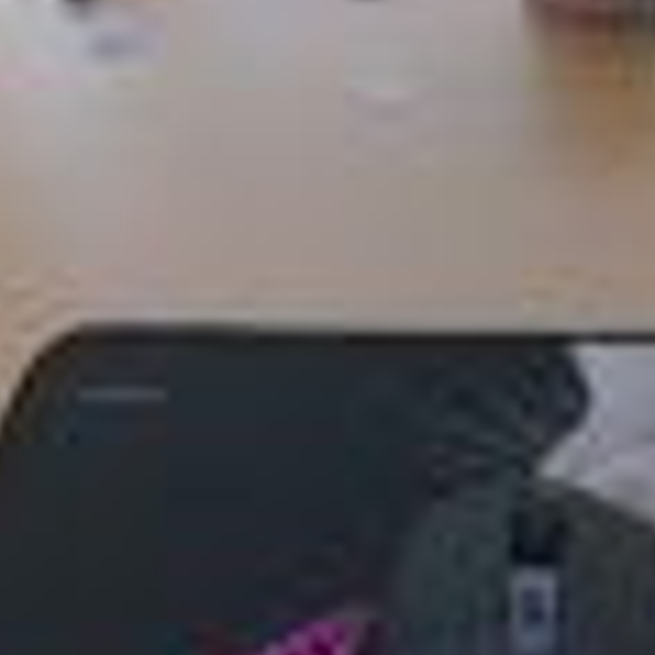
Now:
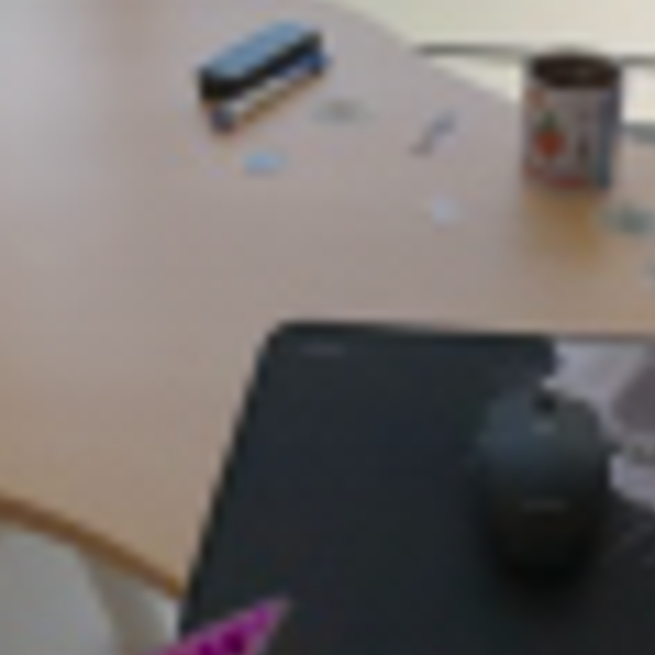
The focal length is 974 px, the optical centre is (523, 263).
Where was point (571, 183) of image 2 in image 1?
[610, 22]
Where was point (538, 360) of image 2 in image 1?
[542, 397]
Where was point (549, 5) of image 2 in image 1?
out of view
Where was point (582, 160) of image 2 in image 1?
out of view
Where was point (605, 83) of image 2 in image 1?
out of view
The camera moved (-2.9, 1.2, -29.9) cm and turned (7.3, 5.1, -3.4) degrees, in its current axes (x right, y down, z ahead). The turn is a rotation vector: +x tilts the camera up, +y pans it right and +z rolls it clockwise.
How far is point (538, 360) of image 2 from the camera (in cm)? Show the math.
Match in image 1: (542, 397)
Lens distortion: small
Without the rotation = (542, 397) rotated by (-7.3, -5.1, 3.4) degrees = (442, 525)
Shift in y = 525 - 360 = 165 px
Pixels from centre = 525 - 263 = 262 px
Depth = (focal length * move down - pixels from centre * move ahead) / shift = (974 * 1.2 - 262 * (-29.9)) / 165 = (1168.8 - (-7833.8)) / 165 = 9002.6 / 165 = 54.6 cm
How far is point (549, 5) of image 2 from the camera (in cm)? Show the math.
Match in image 1: out of view, so can't triangulate
Estimated depth ~ 203.4 cm
